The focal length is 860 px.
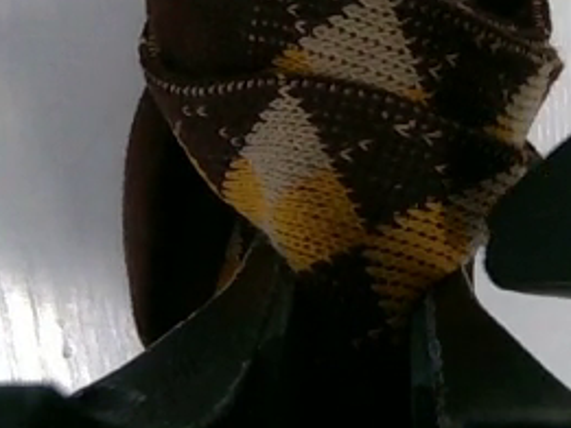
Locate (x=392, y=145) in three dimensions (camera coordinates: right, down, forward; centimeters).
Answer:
(1.4, -0.9, 10.9)

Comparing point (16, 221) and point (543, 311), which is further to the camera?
point (543, 311)

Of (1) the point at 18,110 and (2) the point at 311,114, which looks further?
(1) the point at 18,110

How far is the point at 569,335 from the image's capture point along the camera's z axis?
0.641 feet

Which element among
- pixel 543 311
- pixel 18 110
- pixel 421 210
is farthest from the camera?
pixel 543 311

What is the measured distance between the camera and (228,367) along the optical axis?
0.088 meters

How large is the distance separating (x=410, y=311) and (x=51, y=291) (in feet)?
0.266

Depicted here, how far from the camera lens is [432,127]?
109mm

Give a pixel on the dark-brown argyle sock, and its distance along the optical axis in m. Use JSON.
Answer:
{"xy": [346, 167], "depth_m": 0.110}

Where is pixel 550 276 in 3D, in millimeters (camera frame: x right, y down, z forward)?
(31, 7, 98)

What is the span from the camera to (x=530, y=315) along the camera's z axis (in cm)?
19.1

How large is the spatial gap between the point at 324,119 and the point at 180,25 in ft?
0.083

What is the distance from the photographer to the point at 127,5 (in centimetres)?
15.2

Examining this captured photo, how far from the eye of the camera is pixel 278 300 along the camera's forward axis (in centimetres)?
10.9

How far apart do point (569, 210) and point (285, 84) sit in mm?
40

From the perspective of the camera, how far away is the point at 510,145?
0.116m

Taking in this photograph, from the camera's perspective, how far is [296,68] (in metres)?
0.112
